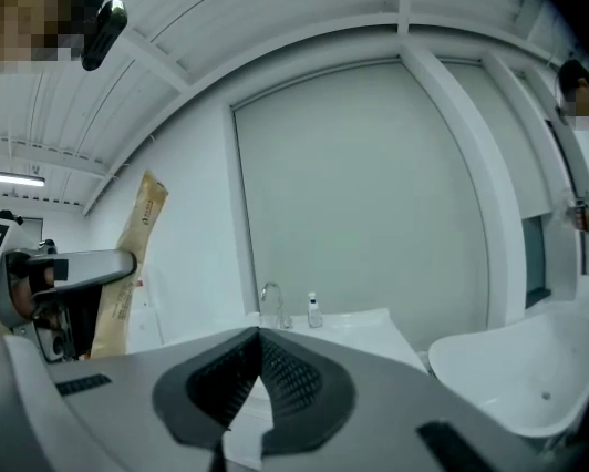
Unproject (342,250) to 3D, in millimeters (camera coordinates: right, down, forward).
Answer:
(274, 83, 942)

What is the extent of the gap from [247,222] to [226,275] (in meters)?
0.386

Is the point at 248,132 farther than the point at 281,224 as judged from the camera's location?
Yes

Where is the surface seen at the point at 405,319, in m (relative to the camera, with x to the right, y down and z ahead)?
(0.643, 0.456, 0.814)

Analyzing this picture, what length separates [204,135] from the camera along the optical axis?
1.101 metres

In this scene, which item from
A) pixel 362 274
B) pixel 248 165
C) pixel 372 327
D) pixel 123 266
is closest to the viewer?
pixel 123 266

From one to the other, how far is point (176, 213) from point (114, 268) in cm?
127.7

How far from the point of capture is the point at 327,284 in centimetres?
94.6

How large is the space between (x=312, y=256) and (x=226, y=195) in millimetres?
655

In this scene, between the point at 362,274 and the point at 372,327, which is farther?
the point at 362,274

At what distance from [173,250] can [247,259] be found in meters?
0.638

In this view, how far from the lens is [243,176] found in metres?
1.154

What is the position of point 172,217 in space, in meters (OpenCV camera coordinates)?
(-0.964, -0.160, 1.118)

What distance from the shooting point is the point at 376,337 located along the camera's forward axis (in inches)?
22.76

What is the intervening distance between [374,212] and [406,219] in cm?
18.6

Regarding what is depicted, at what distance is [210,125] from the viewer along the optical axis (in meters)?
1.093

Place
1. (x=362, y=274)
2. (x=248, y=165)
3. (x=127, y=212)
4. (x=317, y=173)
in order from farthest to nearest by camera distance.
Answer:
(x=127, y=212) → (x=248, y=165) → (x=317, y=173) → (x=362, y=274)

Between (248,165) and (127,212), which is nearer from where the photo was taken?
(248,165)

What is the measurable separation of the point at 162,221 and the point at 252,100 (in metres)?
1.289

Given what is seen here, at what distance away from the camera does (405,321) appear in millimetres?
812

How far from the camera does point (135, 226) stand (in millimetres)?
124

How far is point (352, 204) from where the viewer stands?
95.1 centimetres

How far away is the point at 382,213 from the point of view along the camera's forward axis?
2.971 feet
